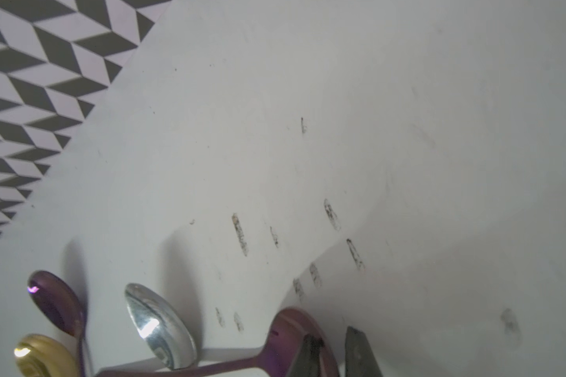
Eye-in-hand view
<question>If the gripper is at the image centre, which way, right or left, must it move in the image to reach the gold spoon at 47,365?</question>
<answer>left</answer>
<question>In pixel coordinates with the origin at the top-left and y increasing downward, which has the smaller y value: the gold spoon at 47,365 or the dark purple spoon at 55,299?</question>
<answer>the dark purple spoon</answer>
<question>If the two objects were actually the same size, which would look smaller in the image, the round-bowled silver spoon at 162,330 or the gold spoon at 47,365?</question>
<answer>the gold spoon</answer>
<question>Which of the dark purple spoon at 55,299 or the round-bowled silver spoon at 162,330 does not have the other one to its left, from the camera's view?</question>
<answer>the dark purple spoon</answer>
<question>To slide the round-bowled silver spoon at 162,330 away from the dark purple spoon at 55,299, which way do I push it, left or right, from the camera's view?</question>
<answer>right</answer>
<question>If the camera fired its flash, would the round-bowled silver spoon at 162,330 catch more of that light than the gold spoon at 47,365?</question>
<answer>yes</answer>
